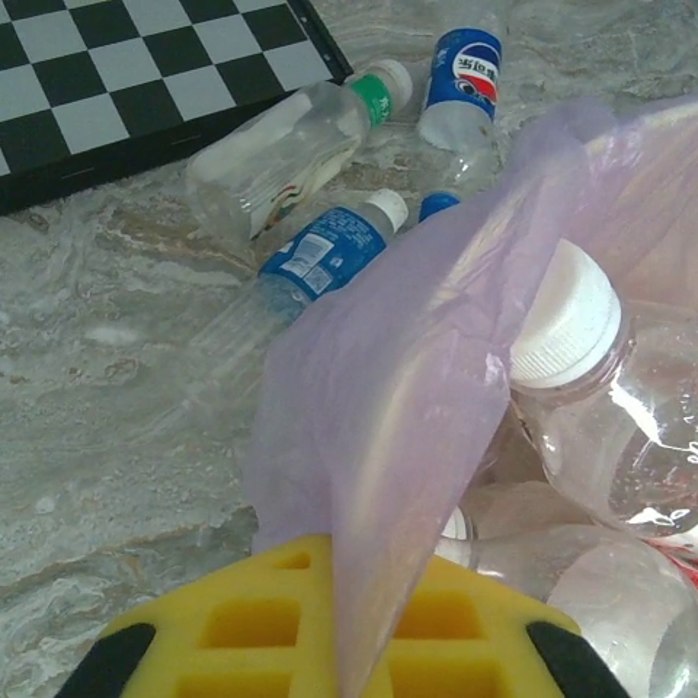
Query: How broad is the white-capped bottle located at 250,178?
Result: about 6.3 cm
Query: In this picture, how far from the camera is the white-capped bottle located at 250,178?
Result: about 36.7 cm
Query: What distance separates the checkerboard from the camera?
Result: about 37.8 cm
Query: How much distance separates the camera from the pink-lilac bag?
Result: about 8.3 cm
